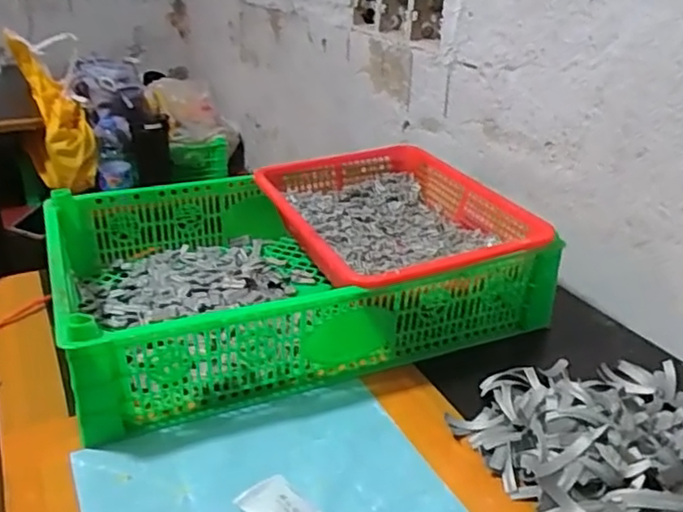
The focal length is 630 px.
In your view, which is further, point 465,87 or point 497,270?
point 465,87

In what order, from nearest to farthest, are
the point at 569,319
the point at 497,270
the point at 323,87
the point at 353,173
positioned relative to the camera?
the point at 497,270
the point at 569,319
the point at 353,173
the point at 323,87

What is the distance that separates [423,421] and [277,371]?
132mm

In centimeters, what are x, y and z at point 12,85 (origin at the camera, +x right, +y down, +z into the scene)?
(-81.6, -42.4, 156.8)

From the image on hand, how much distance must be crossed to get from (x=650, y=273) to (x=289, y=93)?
89.4cm

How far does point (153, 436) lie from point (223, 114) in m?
1.267

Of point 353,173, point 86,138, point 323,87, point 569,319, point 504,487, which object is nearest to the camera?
point 504,487

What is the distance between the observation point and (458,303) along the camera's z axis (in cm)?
61.1

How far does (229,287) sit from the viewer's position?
0.632 meters

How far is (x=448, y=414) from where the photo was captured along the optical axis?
1.766 ft

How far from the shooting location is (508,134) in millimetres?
797

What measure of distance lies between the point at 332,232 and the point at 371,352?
0.179m

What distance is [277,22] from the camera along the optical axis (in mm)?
1321

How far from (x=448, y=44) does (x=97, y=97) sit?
2.734ft

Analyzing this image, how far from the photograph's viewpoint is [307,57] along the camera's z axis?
4.067 feet

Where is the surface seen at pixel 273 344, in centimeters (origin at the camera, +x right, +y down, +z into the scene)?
(-6.1, 8.0, 56.7)

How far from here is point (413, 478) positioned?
18.89 inches

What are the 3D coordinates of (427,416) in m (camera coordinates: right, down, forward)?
(0.073, 0.137, 0.541)

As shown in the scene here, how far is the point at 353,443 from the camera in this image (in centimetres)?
50.9

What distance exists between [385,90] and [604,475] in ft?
2.317

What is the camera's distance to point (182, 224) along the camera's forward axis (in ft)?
2.431

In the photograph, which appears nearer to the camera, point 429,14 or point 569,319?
point 569,319

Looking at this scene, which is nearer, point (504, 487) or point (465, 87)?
point (504, 487)
